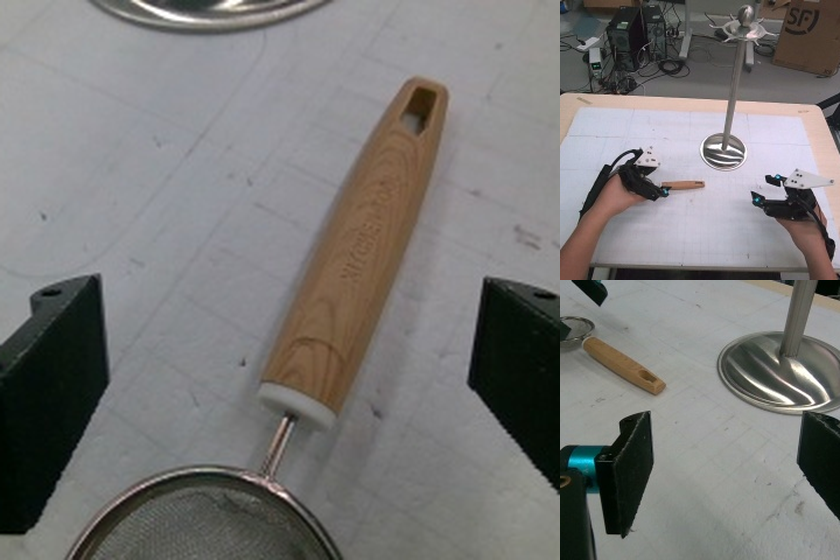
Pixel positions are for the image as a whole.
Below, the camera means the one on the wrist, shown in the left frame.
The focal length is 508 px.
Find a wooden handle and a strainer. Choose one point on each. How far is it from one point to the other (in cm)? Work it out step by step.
Wooden handle: pixel (365, 239), depth ≈ 14.0 cm
Strainer: pixel (335, 309), depth ≈ 13.0 cm
Difference in the image plane ≈ 2.1 cm
Depth difference = 14.0 − 13.0 = 1.0 cm
Distance = √(difference in the image plane² + depth difference²) = √(2.1² + 1.0²) = 2.3 cm
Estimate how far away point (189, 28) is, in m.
0.204
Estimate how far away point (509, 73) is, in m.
0.186
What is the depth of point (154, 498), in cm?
12.3
